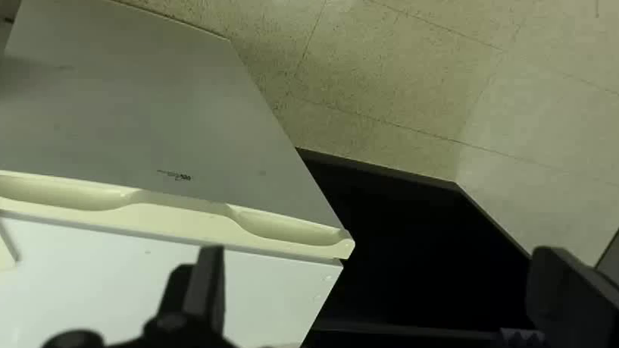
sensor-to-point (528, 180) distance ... 1.81 metres
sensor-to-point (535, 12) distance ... 1.52 metres
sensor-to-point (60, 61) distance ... 0.84 metres
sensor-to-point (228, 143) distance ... 0.79 metres
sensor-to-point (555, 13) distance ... 1.54 metres
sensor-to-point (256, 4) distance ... 1.29 metres
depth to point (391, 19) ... 1.41 metres
